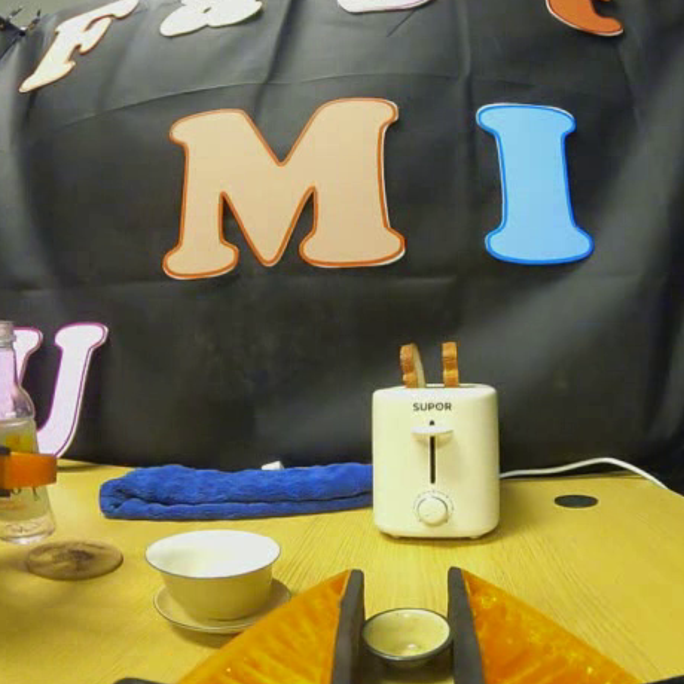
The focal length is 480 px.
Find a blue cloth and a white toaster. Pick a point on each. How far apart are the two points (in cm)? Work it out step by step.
Blue cloth: at (162, 494), depth ≈ 50.6 cm
White toaster: at (433, 423), depth ≈ 44.9 cm
Offset in the image plane ≈ 34.4 cm
Depth offset = 50.6 − 44.9 = 5.7 cm
Total distance = √(offset in the image plane² + depth offset²) = √(34.4² + 5.7²) = 34.9 cm
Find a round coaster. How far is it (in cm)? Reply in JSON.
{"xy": [70, 561], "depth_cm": 31.6}
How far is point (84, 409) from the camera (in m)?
0.728
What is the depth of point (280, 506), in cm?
54.3
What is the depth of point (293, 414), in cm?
74.0
